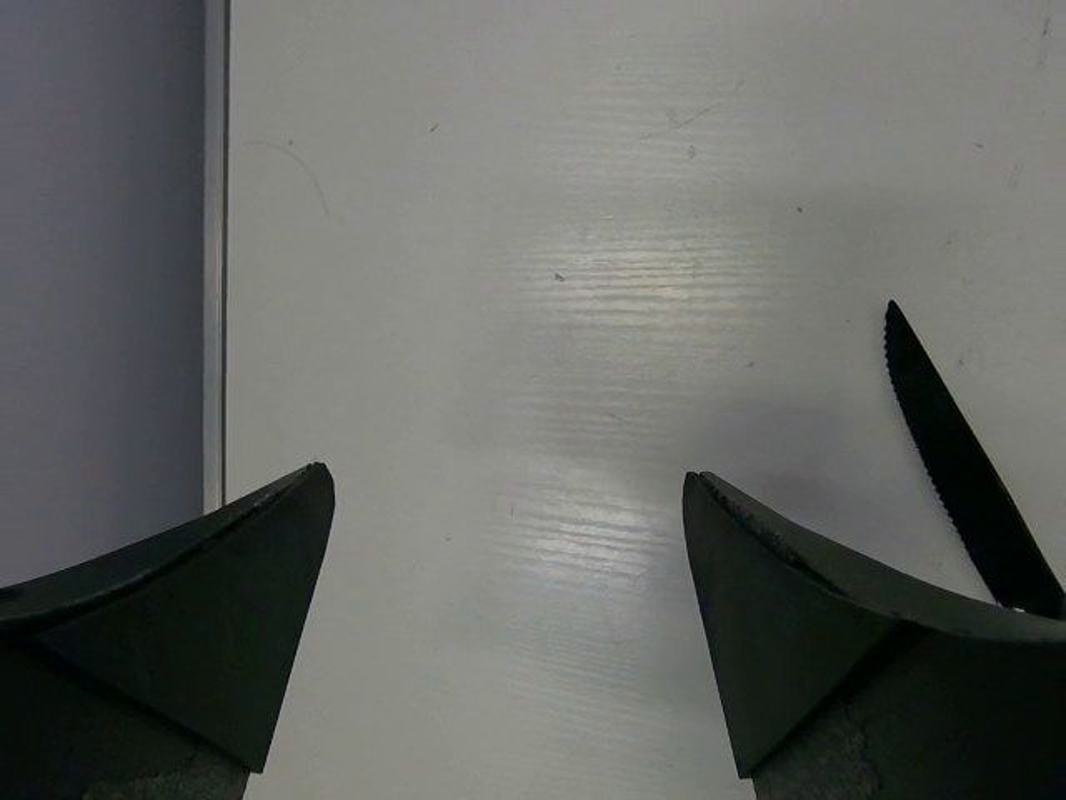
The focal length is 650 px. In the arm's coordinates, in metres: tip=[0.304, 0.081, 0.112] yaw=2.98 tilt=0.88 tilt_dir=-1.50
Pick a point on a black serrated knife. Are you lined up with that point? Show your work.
Black serrated knife: at (1008, 559)
Going straight down, the gripper lands at: (590, 443)
Error right in the picture ≈ 0.140 m
Error up in the picture ≈ -0.034 m
Picture right, in the arm's axes = (cos(yaw), sin(yaw)) = (cos(2.98), sin(2.98)) = (-0.987, 0.161)
Picture up, in the arm's axes = (-sin(yaw), cos(yaw)) = (-0.161, -0.987)
Move = error right * picture right + error up * picture up = 0.140 * (-0.987, 0.161) + (-0.034) * (-0.161, -0.987) = (-0.133, 0.056) m
Target = tip + move = (0.304, 0.081) + (-0.133, 0.056) = (0.171, 0.137) m
Length of the move = sqrt((-0.133)^2 + 0.056^2) = 0.144 m
Lined up (within 0.02 m)? 0.144 >= 0.02, so no
